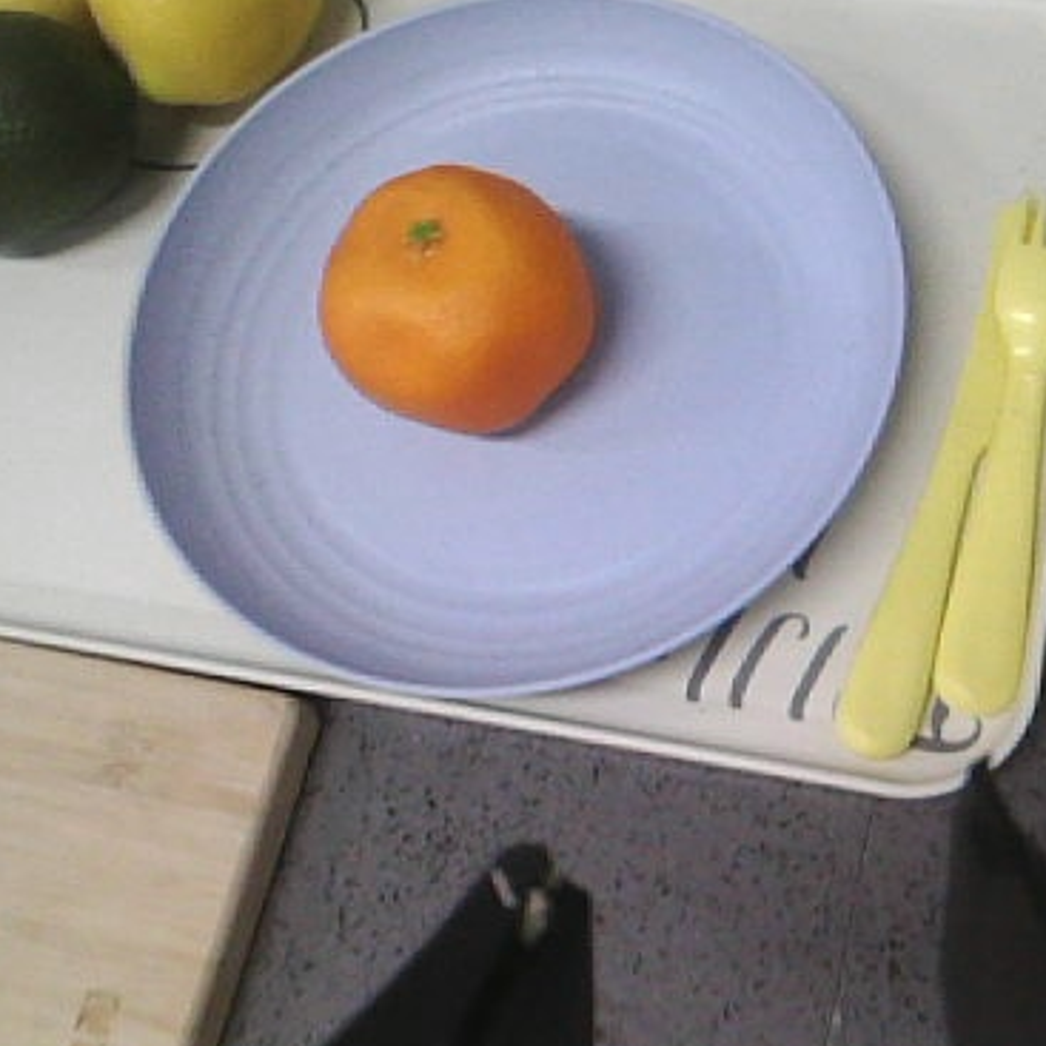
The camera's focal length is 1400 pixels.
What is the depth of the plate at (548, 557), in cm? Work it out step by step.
Physical size ~ 22.6 cm
Edge pixels: (140, 469), (894, 218)
Apparent size = sqrt((894 - 140)**2 + (469 - 218)**2) = 795 px
Depth = focal length * physical size / apparent size = 1400 * 22.6 / 795 = 39.8 cm
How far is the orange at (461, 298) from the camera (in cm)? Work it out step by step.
Physical size ~ 7.3 cm
Edge pixels: (332, 255), (591, 341)
Apparent size = sqrt((591 - 332)**2 + (341 - 255)**2) = 273 px
Depth = focal length * physical size / apparent size = 1400 * 7.3 / 273 = 37.4 cm
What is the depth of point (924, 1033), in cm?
34.6
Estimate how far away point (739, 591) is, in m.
0.377
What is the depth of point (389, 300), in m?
0.365
